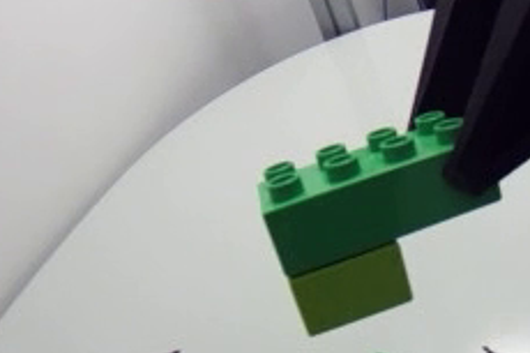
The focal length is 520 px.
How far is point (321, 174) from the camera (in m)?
0.139
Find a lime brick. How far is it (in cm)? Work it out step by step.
Location: (351, 287)
Edges: (299, 308), (406, 271)
Span in the image = sqrt((406 - 299)**2 + (308 - 271)**2) = 113 px
True span ~ 3.1 cm
Distance from the camera = focal length * true span / span in the image = 520 * 3.1 / 113 = 14.3 cm
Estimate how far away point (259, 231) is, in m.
0.525
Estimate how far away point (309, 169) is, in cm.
14.5
